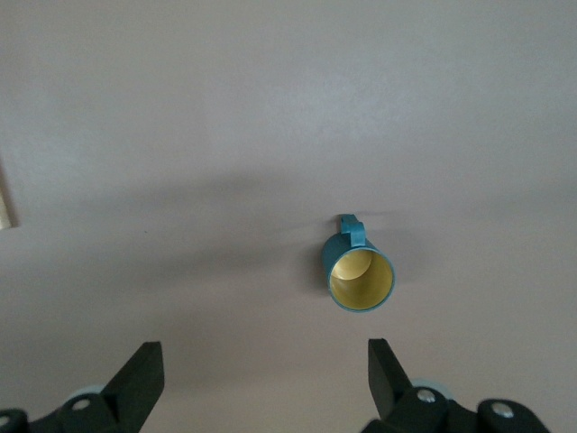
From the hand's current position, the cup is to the right.
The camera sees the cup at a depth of 20.1 inches.
